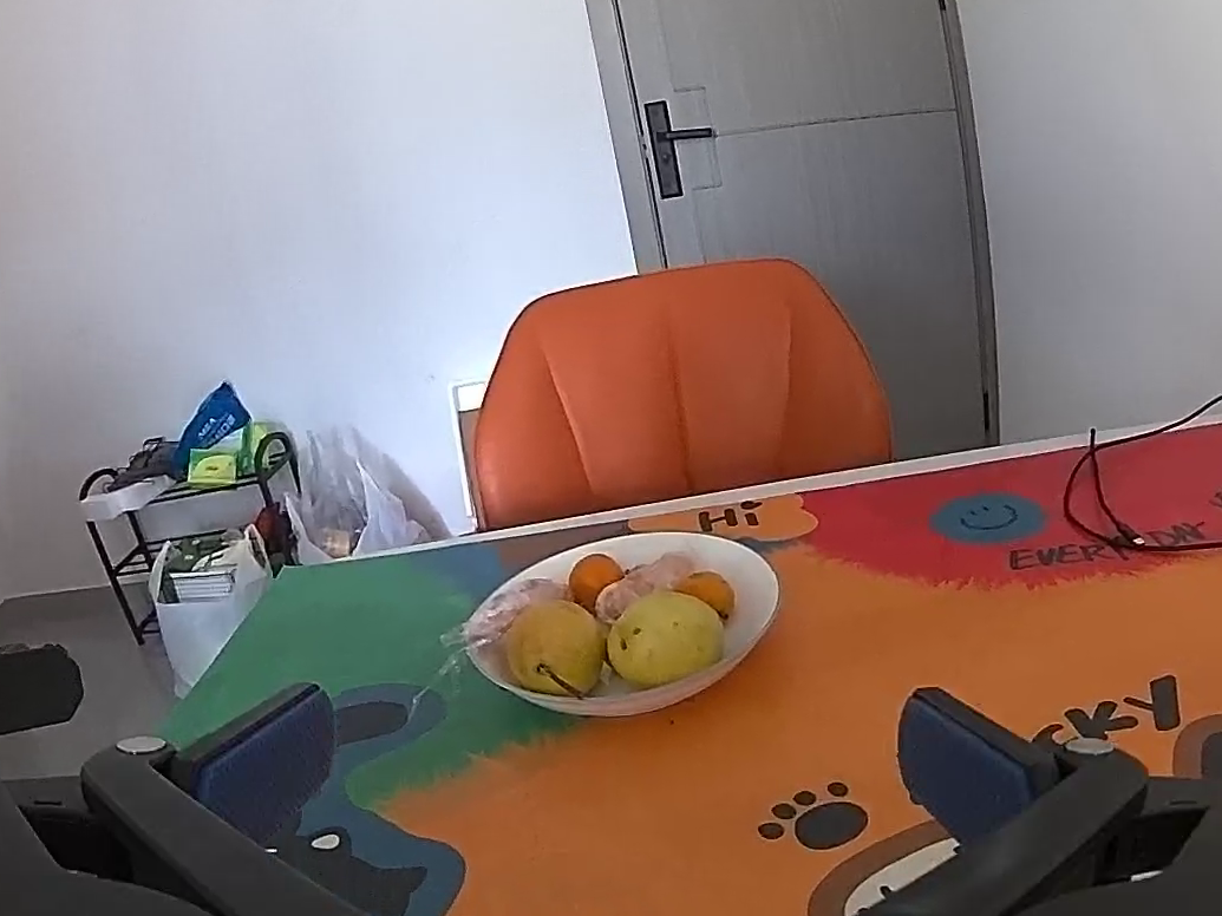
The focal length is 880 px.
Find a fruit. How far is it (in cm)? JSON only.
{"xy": [668, 638], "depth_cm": 48.6}
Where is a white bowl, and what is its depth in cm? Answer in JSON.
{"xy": [747, 574], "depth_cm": 58.4}
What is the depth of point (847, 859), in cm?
37.8
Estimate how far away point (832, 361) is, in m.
0.945
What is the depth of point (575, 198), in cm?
203.1
